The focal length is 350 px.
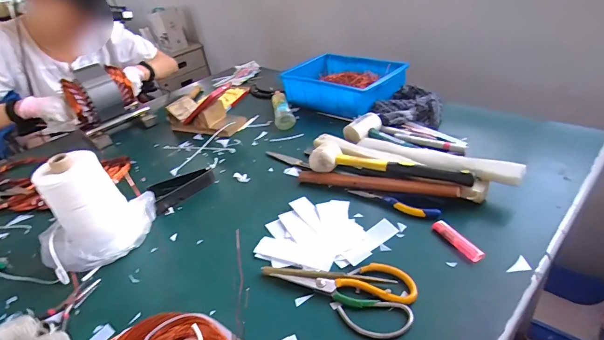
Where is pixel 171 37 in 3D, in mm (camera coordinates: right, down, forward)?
(-932, -949, 2512)

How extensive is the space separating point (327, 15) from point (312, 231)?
176.6 centimetres

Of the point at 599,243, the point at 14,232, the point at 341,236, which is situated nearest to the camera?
the point at 341,236

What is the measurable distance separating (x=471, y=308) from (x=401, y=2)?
1.481 metres

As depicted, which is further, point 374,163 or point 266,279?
point 374,163

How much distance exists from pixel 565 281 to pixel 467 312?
1.074 meters

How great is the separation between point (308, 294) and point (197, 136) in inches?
23.58

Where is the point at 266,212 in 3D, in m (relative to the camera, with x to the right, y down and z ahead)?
(-0.063, 0.075, 0.619)

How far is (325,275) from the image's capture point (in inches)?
18.68

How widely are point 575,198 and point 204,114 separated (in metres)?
0.787

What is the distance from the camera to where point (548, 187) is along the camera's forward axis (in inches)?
22.87

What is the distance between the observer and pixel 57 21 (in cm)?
110.7

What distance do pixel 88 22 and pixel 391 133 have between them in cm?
105.1

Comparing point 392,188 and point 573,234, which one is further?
point 573,234

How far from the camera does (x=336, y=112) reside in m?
0.892

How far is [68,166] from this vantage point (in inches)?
20.40

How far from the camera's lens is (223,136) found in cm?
89.8

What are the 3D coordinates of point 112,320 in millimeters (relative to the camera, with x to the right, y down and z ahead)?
(-261, 207, 483)

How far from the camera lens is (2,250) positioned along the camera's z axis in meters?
0.649

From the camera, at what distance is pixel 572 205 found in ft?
1.749

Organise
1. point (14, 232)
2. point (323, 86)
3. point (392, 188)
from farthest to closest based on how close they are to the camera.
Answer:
point (323, 86)
point (14, 232)
point (392, 188)

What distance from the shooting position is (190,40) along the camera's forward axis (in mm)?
2694
